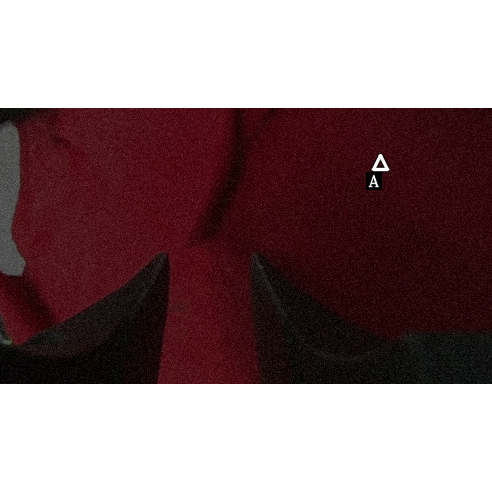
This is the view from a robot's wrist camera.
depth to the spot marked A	11.6 centimeters
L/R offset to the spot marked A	right: 4.9 centimeters
